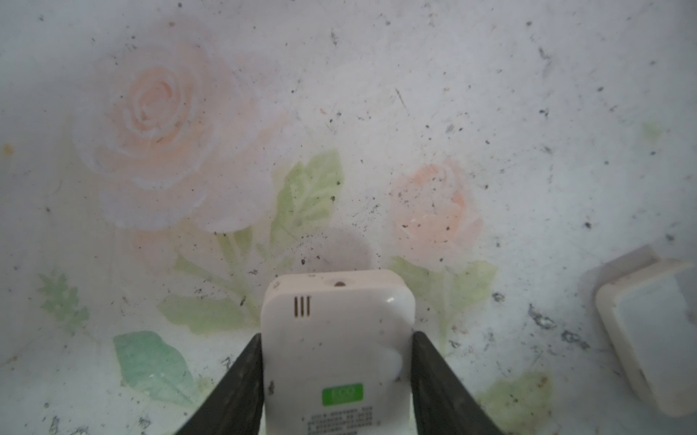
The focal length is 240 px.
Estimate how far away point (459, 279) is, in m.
0.12
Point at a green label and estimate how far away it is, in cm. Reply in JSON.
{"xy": [347, 393], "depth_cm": 8.4}
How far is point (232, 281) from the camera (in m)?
0.13
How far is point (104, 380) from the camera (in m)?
0.13
